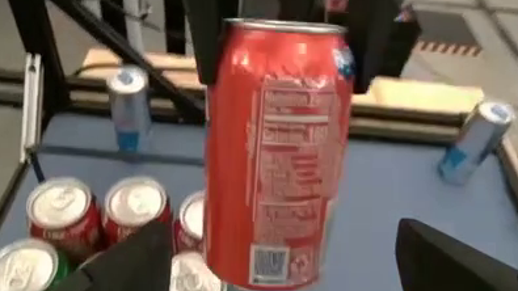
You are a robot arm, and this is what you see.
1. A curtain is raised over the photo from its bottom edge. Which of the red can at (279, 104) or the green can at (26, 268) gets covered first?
the green can
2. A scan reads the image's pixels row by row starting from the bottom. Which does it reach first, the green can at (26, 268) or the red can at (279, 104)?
the green can
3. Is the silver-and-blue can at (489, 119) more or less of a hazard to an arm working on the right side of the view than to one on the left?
more
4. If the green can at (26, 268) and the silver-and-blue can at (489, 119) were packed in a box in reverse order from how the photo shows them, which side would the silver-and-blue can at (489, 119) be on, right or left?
left
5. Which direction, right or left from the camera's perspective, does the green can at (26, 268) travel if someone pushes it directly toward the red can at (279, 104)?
right
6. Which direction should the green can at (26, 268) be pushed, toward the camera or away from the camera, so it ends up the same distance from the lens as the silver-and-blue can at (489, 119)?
away from the camera
